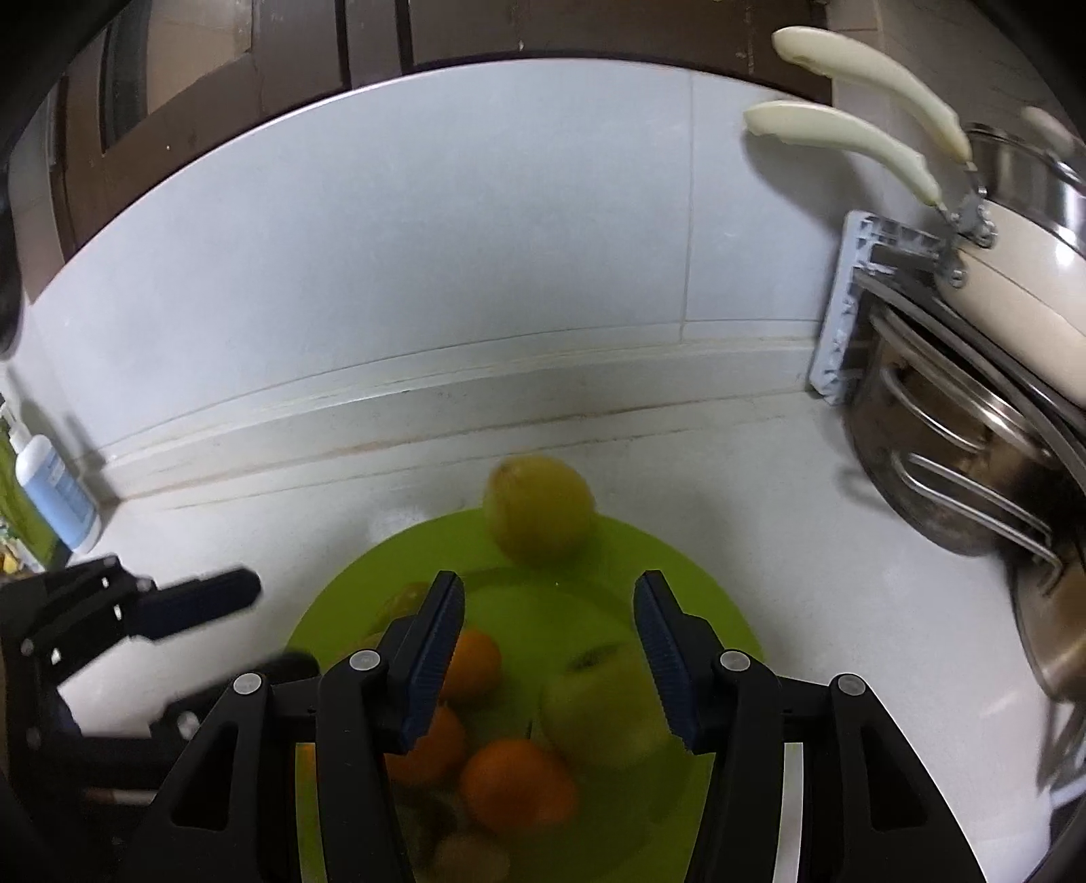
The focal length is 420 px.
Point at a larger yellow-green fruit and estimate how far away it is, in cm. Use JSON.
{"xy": [537, 504], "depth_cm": 17.8}
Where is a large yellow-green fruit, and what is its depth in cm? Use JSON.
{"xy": [601, 712], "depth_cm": 11.7}
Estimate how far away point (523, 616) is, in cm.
18.9
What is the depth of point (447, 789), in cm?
11.9
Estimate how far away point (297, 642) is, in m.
0.164
